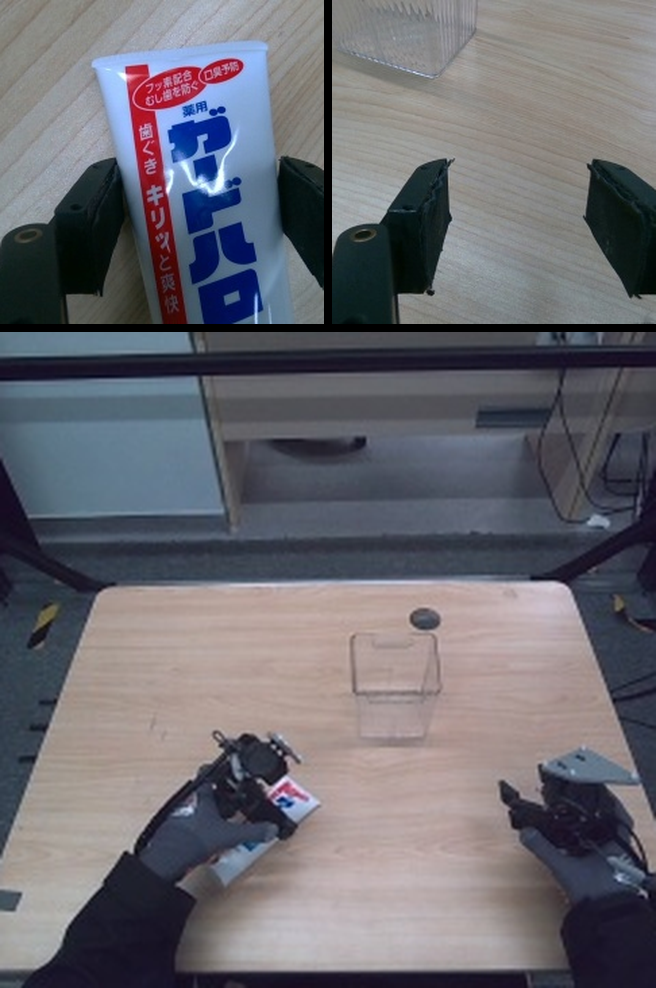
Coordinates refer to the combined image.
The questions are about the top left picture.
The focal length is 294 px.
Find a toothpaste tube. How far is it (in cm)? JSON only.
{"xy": [201, 196], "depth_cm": 8.7}
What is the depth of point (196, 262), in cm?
8.4
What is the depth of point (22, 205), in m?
0.11
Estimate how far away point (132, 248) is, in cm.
10.9
